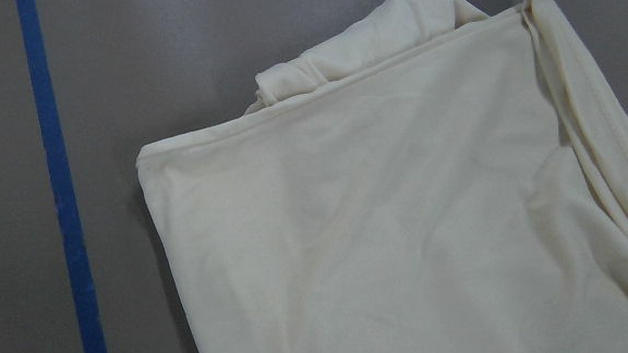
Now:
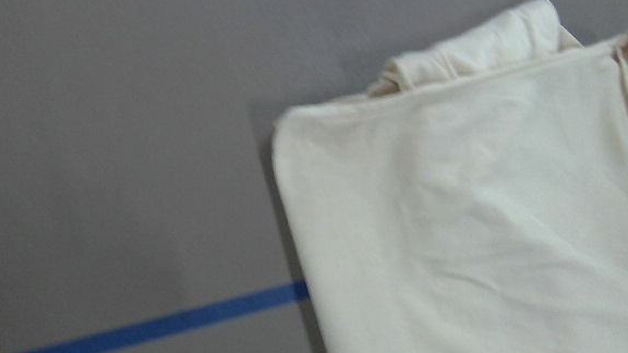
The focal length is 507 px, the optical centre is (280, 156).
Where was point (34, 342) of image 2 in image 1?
out of view
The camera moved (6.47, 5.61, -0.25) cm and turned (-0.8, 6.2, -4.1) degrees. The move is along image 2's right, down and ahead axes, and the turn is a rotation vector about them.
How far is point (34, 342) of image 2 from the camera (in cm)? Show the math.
Match in image 1: out of view, so can't triangulate
Depth by eye ≈ 23.1 cm
